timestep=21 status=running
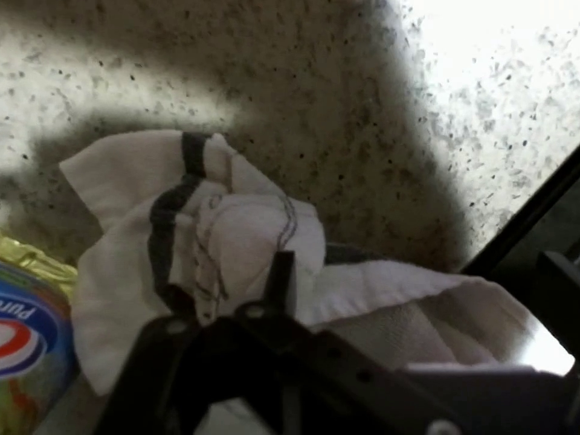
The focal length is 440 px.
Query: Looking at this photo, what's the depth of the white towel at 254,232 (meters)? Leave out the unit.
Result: 0.180
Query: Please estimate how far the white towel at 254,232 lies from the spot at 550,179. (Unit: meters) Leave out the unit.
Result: 0.156
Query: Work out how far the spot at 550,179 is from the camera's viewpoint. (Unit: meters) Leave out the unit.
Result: 0.219
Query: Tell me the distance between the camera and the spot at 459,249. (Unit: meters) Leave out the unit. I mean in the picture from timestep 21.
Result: 0.233
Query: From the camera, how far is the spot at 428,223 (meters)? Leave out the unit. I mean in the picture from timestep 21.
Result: 0.230
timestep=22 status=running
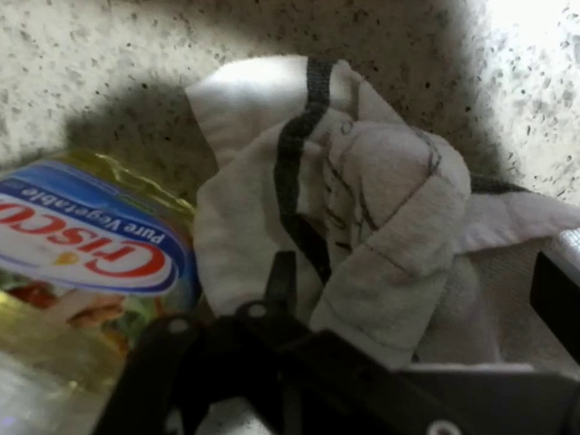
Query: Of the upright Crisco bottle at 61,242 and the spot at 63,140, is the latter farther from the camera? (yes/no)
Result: yes
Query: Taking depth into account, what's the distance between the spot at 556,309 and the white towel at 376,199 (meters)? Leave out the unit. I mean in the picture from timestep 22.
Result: 0.071
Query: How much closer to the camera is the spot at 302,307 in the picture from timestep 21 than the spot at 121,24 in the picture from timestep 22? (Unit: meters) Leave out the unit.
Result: 0.045
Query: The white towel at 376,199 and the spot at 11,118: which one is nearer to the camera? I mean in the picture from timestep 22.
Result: white towel at 376,199
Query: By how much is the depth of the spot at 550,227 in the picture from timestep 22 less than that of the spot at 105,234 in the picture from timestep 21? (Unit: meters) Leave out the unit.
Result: 0.056
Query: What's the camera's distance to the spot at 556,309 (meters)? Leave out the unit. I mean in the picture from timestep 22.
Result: 0.136
